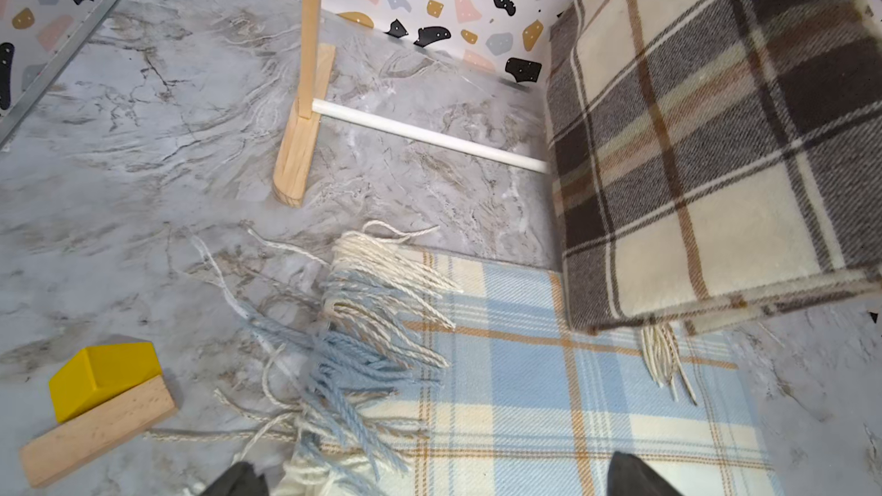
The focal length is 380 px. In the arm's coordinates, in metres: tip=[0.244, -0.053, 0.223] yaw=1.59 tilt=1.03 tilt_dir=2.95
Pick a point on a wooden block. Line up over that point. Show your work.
Wooden block: at (55, 454)
Where the gripper would land: (342, 490)
Error right in the image ≈ -0.164 m
Error up in the image ≈ 0.016 m
Image right, in the arm's axes = (cos(yaw), sin(yaw)) = (cos(1.59), sin(1.59)) = (-0.019, 1.000)
Image up, in the arm's axes = (-sin(yaw), cos(yaw)) = (-1.000, -0.019)
Move = error right · image right + error up · image up = -0.164 · (-0.019, 1.000) + 0.016 · (-1.000, -0.019) = (-0.013, -0.164) m
New position = tip + move = (0.244, -0.053) + (-0.013, -0.164) = (0.231, -0.217) m
Distance to move = √((-0.013)² + (-0.164)²) = 0.165 m
Lined up before the move (within 0.02 m)? 0.165 ≥ 0.02, so no
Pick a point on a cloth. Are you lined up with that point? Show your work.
Cloth: at (547, 397)
Where the gripper would land: (342, 490)
Error right in the image ≈ 0.172 m
Error up in the image ≈ 0.069 m
Image right, in the arm's axes = (cos(yaw), sin(yaw)) = (cos(1.59), sin(1.59)) = (-0.019, 1.000)
Image up, in the arm's axes = (-sin(yaw), cos(yaw)) = (-1.000, -0.019)
Move = error right · image right + error up · image up = 0.172 · (-0.019, 1.000) + 0.069 · (-1.000, -0.019) = (-0.072, 0.171) m
New position = tip + move = (0.244, -0.053) + (-0.072, 0.171) = (0.172, 0.118) m
Distance to move = √((-0.072)² + 0.171²) = 0.186 m
Lined up (within 0.02 m)? 0.186 ≥ 0.02, so no
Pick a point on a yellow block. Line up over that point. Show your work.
Yellow block: at (108, 369)
Where the gripper would land: (342, 490)
Error right in the image ≈ -0.152 m
Error up in the image ≈ 0.061 m
Image right, in the arm's axes = (cos(yaw), sin(yaw)) = (cos(1.59), sin(1.59)) = (-0.019, 1.000)
Image up, in the arm's axes = (-sin(yaw), cos(yaw)) = (-1.000, -0.019)
Move = error right · image right + error up · image up = -0.152 · (-0.019, 1.000) + 0.061 · (-1.000, -0.019) = (-0.058, -0.153) m
New position = tip + move = (0.244, -0.053) + (-0.058, -0.153) = (0.186, -0.206) m
Distance to move = √((-0.058)² + (-0.153)²) = 0.164 m
Lined up before the move (within 0.02 m)? 0.164 ≥ 0.02, so no
